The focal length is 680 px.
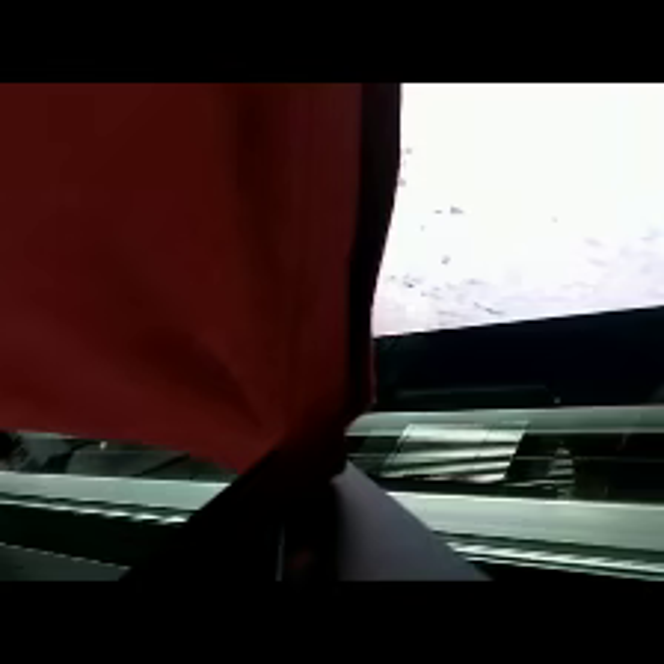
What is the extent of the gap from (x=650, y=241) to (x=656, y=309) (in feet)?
0.078

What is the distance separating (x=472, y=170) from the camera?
0.206 m

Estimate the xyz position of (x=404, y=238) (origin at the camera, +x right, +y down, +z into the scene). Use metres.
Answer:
(0.040, -0.045, 0.234)

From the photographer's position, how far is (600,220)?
199mm

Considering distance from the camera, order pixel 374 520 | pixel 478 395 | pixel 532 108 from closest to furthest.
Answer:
pixel 374 520 < pixel 532 108 < pixel 478 395

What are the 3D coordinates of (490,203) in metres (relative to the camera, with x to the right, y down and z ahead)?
(0.063, -0.052, 0.211)

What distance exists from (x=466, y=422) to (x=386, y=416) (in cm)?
3.5

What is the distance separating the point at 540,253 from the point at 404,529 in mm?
132

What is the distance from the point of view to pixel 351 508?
0.123 metres

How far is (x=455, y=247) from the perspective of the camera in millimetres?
227

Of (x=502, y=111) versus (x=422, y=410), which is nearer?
(x=502, y=111)

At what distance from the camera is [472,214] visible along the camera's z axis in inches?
8.52

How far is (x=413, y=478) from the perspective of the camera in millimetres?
307

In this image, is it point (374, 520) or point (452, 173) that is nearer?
point (374, 520)

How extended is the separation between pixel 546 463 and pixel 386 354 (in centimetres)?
7.5

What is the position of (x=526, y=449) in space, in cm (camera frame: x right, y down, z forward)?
(9.3, 3.2, 26.6)

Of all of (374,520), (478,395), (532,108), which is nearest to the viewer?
(374,520)

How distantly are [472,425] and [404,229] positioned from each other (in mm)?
88

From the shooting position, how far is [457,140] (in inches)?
7.96

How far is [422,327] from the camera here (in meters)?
0.255

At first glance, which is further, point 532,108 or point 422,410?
point 422,410

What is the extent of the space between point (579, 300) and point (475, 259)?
3.5 cm

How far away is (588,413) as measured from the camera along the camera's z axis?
243 mm
